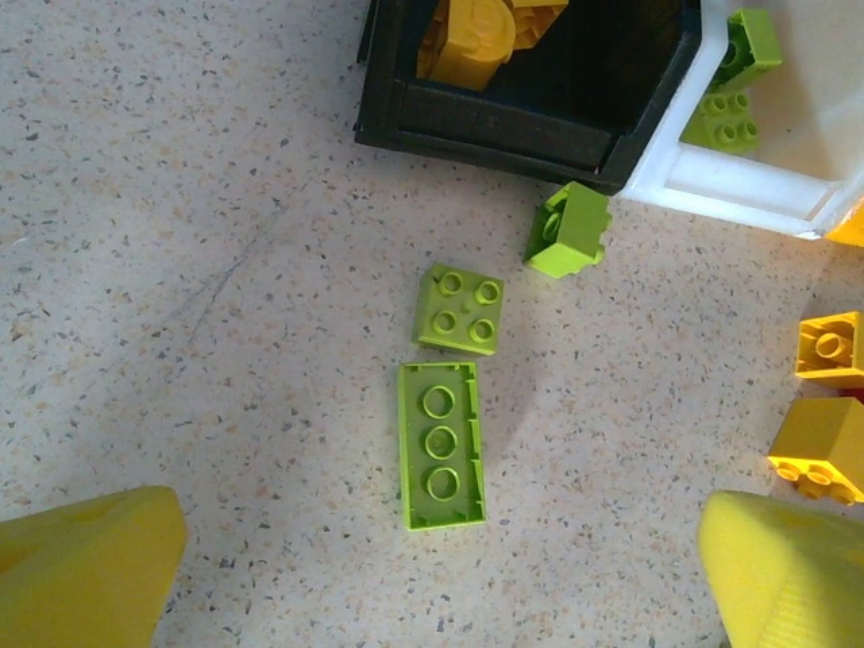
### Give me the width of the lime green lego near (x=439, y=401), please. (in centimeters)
roughly 3.3 centimeters

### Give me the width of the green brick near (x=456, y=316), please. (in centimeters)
roughly 3.4 centimeters

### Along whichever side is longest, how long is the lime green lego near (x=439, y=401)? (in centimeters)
roughly 6.3 centimeters

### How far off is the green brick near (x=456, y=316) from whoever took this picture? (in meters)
roughly 0.212 meters

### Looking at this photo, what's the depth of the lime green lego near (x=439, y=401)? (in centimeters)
roughly 21.2 centimeters

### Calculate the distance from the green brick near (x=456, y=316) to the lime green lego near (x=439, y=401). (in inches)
roughly 1.4 inches

